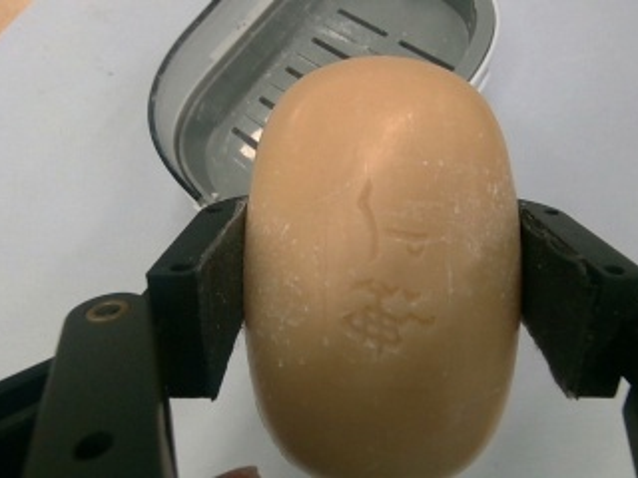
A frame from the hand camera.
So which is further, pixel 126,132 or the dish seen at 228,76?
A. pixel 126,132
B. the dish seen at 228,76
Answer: A
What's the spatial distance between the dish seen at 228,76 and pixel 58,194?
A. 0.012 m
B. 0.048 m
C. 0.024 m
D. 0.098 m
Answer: D
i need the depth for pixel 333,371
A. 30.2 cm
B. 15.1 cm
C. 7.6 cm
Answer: C
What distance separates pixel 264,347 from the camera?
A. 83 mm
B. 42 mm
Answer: A
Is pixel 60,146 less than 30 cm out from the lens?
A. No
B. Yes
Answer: B
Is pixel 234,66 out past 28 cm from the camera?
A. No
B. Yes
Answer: A
